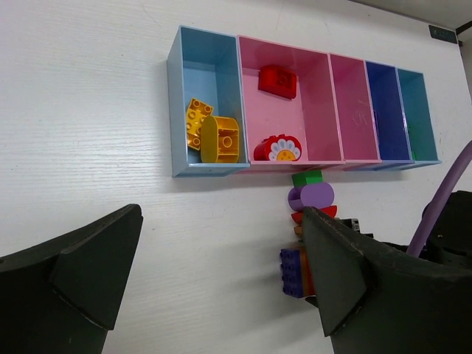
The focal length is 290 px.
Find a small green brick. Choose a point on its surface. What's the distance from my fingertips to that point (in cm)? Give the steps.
Where the fingertips would meet: at (220, 212), depth: about 14.9 cm
Small green brick: at (310, 177), depth: about 42.7 cm
Forward = object depth - fingertip depth = 42.7 - 14.9 = 27.8 cm
Right of the fingertips: about 12.4 cm
Down from the fingertips: about -2.0 cm
Total distance = sqrt(forward^2 + right^2 + down^2) = sqrt(27.8^2 + 12.4^2 + (-2.0)^2) = 30.5 cm
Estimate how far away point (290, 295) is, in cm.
39.7
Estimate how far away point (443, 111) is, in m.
0.65
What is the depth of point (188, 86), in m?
0.40
